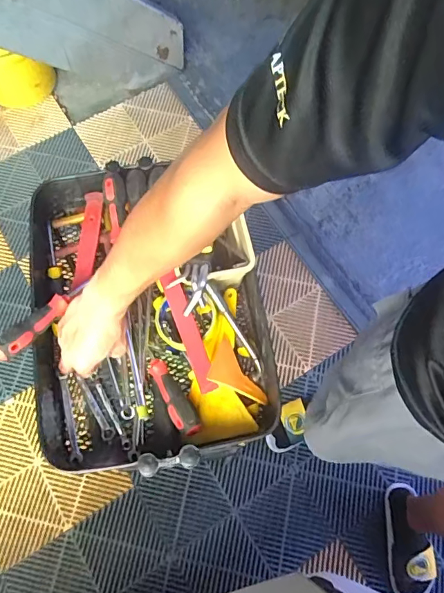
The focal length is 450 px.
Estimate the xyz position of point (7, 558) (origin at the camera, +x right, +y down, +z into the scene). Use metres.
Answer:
(-0.539, 0.655, 1.125)

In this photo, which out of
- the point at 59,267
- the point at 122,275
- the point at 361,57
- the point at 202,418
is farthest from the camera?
the point at 59,267

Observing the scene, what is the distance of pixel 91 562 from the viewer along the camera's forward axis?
113.3 cm

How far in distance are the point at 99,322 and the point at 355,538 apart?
1011mm

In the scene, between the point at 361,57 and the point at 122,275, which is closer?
the point at 361,57

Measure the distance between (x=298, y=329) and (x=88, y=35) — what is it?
1.064 metres

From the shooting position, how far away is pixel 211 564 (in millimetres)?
1146

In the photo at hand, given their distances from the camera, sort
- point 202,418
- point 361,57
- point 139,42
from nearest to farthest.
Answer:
point 361,57 < point 202,418 < point 139,42

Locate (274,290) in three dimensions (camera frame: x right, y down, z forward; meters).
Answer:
(0.162, -0.018, 1.397)

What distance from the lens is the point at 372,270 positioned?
58.33 inches

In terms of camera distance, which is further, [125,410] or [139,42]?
[139,42]

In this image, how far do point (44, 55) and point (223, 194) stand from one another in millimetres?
1229

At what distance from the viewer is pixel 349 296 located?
141.7 cm

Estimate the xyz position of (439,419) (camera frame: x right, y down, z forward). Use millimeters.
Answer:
(213, 120, 453)

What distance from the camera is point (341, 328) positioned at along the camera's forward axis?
4.501 feet

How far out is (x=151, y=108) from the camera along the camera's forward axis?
157.0 cm

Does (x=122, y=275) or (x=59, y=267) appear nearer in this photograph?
(x=122, y=275)

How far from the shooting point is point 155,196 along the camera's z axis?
0.393 m

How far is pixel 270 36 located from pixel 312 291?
1069 millimetres

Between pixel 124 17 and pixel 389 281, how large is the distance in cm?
115.3

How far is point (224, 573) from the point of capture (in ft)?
3.737

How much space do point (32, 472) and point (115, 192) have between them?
35.70 inches

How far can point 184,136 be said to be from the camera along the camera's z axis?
1.542m
